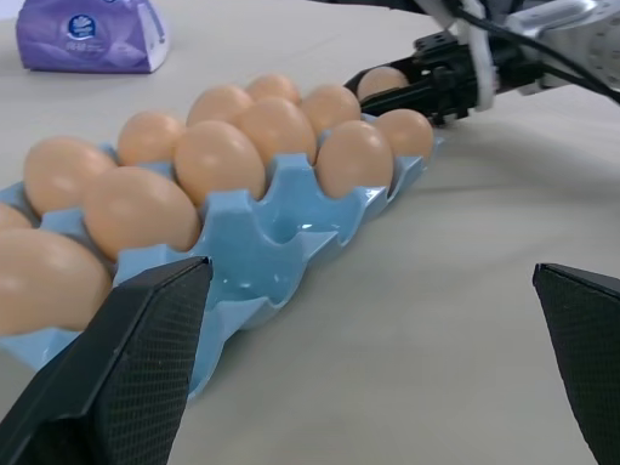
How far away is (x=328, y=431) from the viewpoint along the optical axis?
0.159 meters

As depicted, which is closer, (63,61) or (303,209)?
(303,209)

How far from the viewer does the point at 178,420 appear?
85 mm

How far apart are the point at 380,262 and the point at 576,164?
194 millimetres

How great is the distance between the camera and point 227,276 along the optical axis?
8.05 inches

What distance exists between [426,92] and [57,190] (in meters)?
0.236

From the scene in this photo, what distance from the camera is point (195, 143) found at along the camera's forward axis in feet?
0.727

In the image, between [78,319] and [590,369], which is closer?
[590,369]

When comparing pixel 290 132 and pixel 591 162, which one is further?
pixel 591 162

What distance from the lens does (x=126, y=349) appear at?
66mm

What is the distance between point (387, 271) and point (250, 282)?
6.9 centimetres

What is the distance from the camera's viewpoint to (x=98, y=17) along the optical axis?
456 mm

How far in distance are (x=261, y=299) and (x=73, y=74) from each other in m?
0.429

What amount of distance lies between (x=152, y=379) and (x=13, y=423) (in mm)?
19

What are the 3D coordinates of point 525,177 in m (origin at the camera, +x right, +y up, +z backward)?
(0.146, 0.037, -0.315)

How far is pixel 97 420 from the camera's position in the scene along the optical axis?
58 millimetres

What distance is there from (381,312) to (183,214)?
0.094 metres

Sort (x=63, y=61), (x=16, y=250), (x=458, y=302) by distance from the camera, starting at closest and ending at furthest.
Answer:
(x=16, y=250) → (x=458, y=302) → (x=63, y=61)

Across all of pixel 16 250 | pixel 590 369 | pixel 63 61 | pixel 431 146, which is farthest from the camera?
pixel 63 61

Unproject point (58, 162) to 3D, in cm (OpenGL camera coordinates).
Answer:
(-11.0, 3.1, -21.6)

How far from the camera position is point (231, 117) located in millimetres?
266

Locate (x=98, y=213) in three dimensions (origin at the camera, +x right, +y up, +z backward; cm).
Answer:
(-8.1, 0.7, -18.9)

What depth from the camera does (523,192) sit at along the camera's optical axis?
0.300 meters
